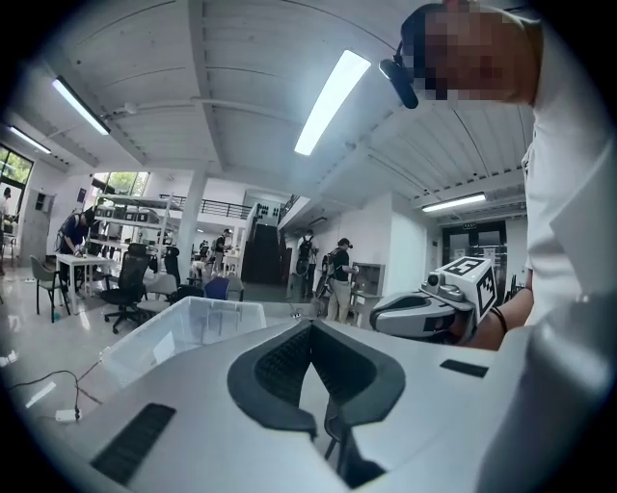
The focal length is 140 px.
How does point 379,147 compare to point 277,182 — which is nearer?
point 379,147

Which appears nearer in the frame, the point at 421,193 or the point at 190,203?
the point at 190,203

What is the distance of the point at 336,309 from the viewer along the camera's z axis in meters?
2.407

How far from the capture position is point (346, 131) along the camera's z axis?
150.8 cm

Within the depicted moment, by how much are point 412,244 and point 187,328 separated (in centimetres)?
365.3

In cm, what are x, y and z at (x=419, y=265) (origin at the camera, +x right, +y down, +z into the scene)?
(255.2, 39.3, 285.8)

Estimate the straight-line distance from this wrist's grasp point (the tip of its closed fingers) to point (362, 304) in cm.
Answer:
271.2

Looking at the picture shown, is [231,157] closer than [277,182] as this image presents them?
Yes

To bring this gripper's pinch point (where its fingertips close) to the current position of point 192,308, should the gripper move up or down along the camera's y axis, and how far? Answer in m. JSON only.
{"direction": "down", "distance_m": 0.275}

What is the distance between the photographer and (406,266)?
266.1 cm

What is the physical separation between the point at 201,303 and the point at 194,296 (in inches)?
71.39

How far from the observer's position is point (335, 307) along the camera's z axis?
7.884ft

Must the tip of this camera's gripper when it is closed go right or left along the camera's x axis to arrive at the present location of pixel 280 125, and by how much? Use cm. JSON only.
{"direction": "left", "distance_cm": 36.6}

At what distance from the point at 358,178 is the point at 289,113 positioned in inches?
66.23

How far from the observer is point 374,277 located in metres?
2.628

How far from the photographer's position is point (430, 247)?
10.122ft

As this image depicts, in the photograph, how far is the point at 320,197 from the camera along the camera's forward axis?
3.054 m

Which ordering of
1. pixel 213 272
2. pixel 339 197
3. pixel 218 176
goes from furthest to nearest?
pixel 213 272 → pixel 339 197 → pixel 218 176

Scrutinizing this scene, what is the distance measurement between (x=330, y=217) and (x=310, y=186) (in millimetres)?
1771

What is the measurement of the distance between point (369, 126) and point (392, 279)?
2.489 meters

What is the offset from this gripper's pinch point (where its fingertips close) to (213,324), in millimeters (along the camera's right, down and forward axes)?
(-529, 366, 560)

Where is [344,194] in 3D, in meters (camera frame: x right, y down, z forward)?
(0.813, -1.190, 3.098)

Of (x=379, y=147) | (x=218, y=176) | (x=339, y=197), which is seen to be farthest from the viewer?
(x=339, y=197)

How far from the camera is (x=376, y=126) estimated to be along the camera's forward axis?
1332 millimetres

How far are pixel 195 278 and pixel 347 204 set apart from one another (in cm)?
354.6

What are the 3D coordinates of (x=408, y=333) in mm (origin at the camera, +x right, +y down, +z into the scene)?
(115, 99, 135)

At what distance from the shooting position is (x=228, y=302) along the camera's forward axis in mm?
717
